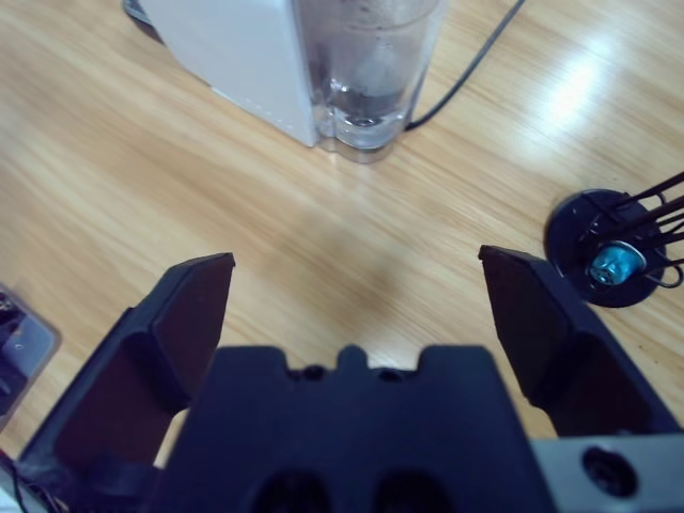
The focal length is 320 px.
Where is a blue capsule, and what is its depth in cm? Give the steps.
Position in the image: (611, 262)
Endpoints: (604, 248), (626, 280)
Apparent span = √((626 − 604)² + (280 − 248)²) = 39 px
True span ≈ 3.1 cm
Depth = focal length × true span ÷ apparent span = 320 × 3.1 ÷ 39 = 25.4 cm
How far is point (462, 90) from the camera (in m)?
0.324
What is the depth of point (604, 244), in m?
0.268
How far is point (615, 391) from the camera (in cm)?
6.4
